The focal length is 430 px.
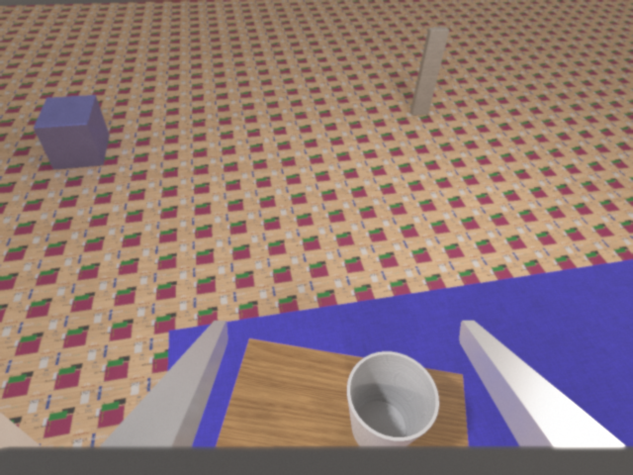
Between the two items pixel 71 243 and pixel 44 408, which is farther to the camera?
pixel 71 243

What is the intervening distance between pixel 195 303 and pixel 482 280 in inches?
47.72

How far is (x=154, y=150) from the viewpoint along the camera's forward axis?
2426mm

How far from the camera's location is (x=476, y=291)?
0.632 metres

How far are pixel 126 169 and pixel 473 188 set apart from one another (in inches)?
73.16

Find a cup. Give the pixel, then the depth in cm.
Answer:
[391, 400], 49.9 cm

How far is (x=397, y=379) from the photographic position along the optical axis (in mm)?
476

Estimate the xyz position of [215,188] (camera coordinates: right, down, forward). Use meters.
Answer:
(-0.523, -0.252, 2.219)

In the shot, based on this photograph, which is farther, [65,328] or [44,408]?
[65,328]

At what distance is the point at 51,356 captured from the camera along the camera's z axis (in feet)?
5.041

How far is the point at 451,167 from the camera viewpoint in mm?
2428

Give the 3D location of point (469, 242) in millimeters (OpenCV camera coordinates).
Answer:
(717, 26, 2019)

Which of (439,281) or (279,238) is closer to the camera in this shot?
(439,281)

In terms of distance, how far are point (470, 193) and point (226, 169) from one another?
4.285 feet

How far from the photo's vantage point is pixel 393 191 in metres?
2.261

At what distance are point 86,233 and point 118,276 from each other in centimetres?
33.1

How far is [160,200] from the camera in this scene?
7.016ft

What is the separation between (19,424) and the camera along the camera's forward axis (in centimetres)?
137.2
